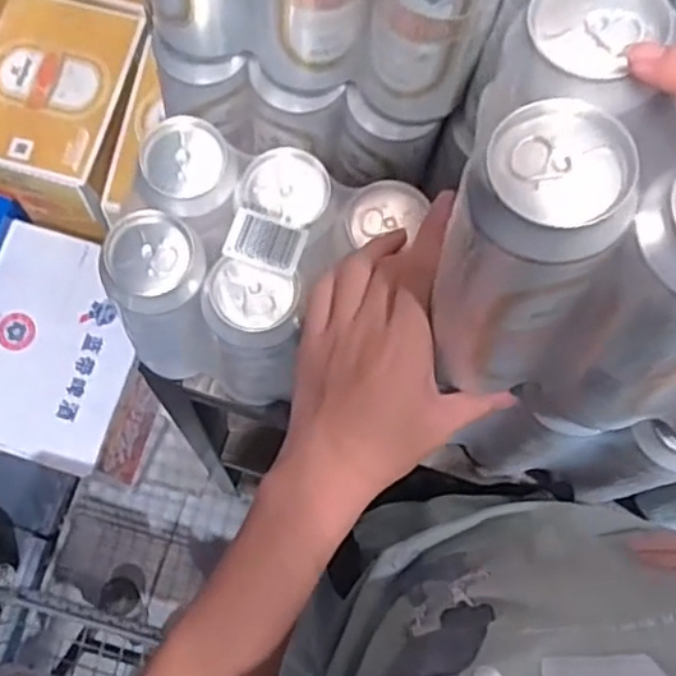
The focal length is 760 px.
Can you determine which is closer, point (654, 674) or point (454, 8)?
point (654, 674)

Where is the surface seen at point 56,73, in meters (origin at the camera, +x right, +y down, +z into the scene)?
(-0.416, -0.382, 1.147)

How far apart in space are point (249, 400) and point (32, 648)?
25.72 inches

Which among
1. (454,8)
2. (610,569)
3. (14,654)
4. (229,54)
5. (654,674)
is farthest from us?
(14,654)

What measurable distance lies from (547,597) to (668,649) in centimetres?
6.5

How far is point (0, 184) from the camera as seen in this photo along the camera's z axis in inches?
45.62

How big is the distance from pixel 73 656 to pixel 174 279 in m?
0.820

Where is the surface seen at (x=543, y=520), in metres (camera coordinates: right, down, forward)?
(0.109, 0.099, 0.409)

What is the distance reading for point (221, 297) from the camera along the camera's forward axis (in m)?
0.460

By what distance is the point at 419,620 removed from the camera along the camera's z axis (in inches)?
14.46

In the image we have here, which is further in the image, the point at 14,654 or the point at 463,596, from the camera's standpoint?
the point at 14,654

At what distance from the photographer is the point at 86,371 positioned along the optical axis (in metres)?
1.106

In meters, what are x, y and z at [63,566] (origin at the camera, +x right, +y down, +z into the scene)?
(-0.531, 0.442, 1.390)

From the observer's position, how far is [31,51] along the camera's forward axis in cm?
115.4

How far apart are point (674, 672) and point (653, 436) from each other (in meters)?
0.203

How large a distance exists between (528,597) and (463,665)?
63 millimetres

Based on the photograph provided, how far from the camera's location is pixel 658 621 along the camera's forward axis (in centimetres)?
29.8

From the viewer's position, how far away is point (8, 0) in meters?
1.161

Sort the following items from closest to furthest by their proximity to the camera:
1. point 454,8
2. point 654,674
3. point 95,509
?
point 654,674 < point 454,8 < point 95,509

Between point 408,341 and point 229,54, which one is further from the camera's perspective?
point 229,54

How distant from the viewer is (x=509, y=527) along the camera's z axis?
41.5 cm

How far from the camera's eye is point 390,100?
0.481m

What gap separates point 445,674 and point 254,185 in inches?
12.10
